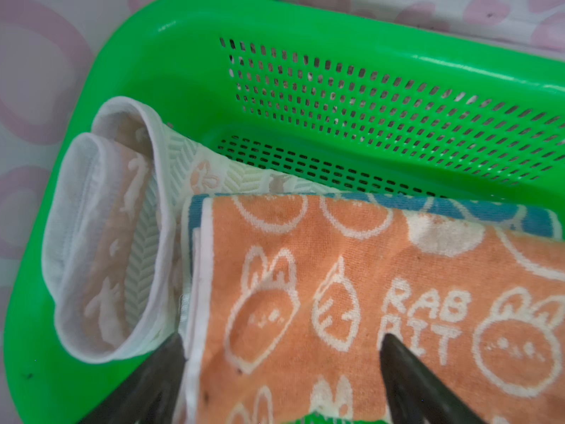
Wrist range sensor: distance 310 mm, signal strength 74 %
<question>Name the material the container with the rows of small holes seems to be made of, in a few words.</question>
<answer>Smooth, glossy plastic</answer>
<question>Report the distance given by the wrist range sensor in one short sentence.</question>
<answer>The wrist range sensor reads 310 mm.</answer>
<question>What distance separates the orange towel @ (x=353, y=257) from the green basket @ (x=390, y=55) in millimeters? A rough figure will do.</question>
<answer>roughly 115 mm</answer>
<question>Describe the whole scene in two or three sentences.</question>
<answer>A bright green basket with perforated sides holds several folded cloths, including an orange one with pale rabbit designs, a blue one beneath it and a rolled or folded whitish one on the left. The basket rests on a pale surface with a pinkish pattern. Two dark, blurry gripper fingers reach in from the bottom of the view.</answer>
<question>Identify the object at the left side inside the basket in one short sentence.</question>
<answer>It is a whitish cloth, folded over into a loose roll.</answer>
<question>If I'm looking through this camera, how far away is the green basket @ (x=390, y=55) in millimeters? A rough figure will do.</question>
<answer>roughly 133 mm</answer>
